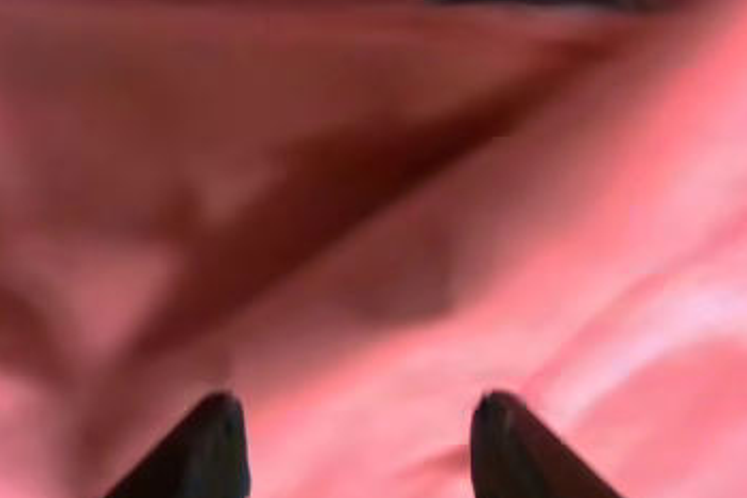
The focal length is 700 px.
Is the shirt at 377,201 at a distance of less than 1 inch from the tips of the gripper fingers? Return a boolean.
false

